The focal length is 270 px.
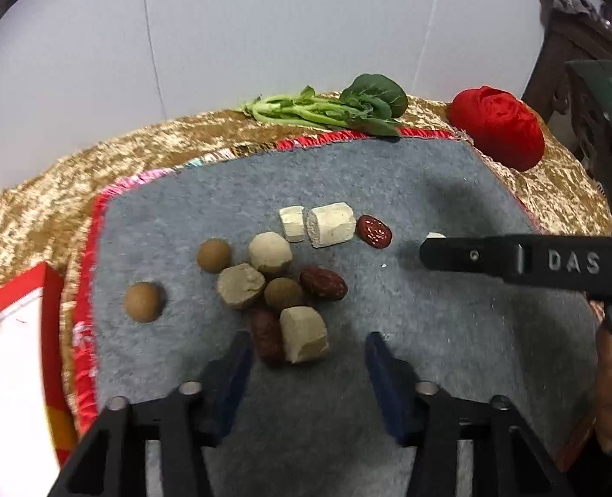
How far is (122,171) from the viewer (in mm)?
212

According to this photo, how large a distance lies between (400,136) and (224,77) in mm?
221

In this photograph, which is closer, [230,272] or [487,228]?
[230,272]

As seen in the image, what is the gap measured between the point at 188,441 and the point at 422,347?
0.136 meters

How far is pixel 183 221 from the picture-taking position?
0.178 metres

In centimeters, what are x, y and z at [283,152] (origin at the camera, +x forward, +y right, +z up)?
(22.7, -2.0, 8.6)

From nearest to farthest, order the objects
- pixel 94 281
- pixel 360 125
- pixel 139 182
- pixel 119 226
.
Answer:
pixel 94 281, pixel 119 226, pixel 139 182, pixel 360 125

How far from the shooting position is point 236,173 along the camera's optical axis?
20.9 cm

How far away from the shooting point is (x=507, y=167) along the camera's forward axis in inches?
11.68

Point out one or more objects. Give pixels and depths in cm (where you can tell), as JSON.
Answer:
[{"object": "grey mat", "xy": [441, 184], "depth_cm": 23.1}, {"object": "beige chunk", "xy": [304, 334], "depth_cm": 12.6}, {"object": "dark red date", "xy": [267, 336], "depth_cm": 13.2}, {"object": "red cloth ball", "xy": [499, 126], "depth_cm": 26.5}, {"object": "gold cloth", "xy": [32, 218]}]

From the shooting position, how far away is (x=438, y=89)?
1.215 ft

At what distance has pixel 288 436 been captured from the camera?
0.107 meters

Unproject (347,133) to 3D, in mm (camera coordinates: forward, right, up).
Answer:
(248, 41, 117)

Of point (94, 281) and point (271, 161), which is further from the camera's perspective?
point (271, 161)

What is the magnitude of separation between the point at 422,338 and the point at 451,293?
0.151 ft

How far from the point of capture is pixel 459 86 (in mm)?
372

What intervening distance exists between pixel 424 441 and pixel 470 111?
0.410m

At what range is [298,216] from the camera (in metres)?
0.170
